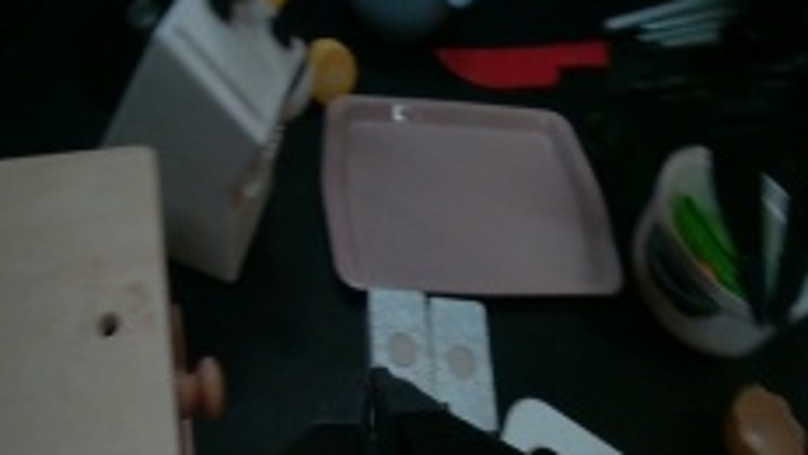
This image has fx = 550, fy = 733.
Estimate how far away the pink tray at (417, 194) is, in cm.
48.8
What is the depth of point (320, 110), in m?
0.505
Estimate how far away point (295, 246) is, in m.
0.424
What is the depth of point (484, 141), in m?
0.520
